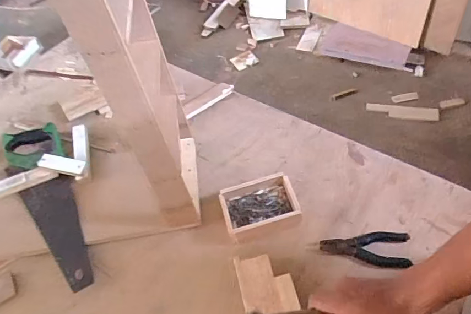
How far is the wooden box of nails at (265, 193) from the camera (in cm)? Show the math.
Opposite edges: (222, 214), (294, 192)
Real span ≈ 13.7 cm
Span in pixels = sqrt((294 - 222)^2 + (214 - 192)^2) = 75 px
Focal length ≈ 390 px
Depth = focal length * real span / span in pixels = 390 * 13.7 / 75 = 71.2 cm
